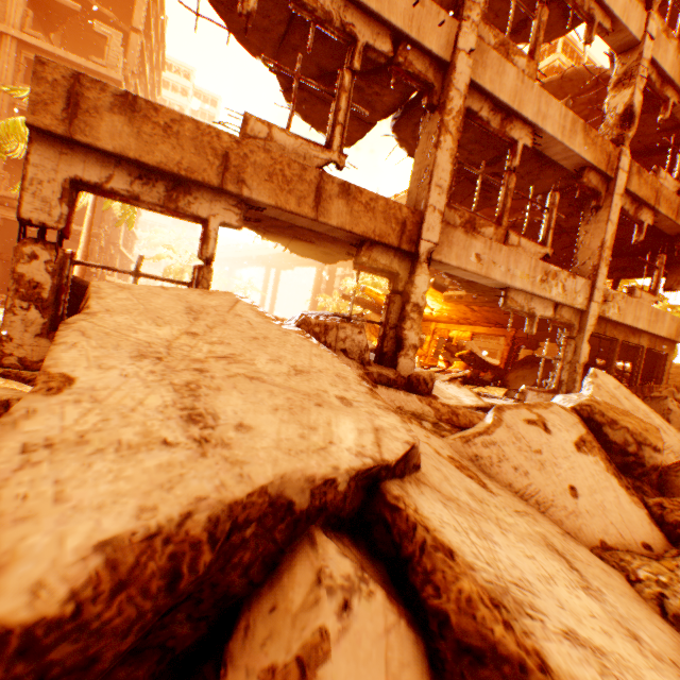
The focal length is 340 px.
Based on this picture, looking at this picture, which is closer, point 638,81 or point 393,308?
point 393,308

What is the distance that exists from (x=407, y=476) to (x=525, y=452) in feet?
7.95

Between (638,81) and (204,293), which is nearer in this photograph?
(204,293)

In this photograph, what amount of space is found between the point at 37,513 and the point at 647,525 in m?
4.99

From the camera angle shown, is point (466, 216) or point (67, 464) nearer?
point (67, 464)

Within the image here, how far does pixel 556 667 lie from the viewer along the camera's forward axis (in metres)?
1.34

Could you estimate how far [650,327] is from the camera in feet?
30.2

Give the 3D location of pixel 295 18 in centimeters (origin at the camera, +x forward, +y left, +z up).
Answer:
(542, 70, 513)

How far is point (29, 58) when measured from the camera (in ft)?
64.8

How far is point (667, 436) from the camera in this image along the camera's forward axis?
5633mm

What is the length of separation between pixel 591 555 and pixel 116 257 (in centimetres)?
3716

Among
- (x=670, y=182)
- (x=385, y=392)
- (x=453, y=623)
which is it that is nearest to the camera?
(x=453, y=623)

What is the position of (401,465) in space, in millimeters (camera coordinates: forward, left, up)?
(2199, -395, -814)

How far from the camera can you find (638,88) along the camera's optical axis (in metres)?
7.58

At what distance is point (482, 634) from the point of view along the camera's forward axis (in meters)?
1.39

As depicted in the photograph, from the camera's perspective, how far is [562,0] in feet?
22.8

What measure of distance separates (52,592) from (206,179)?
4.13 m

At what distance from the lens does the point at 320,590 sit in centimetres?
145

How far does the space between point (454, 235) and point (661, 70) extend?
7.68 metres

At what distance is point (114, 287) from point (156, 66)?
50172mm

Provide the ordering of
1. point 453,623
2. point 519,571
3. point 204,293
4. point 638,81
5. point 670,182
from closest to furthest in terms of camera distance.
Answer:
point 453,623, point 519,571, point 204,293, point 638,81, point 670,182

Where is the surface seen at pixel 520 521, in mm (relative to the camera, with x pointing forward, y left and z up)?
(2770, -1467, -1476)

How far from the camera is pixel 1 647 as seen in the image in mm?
801
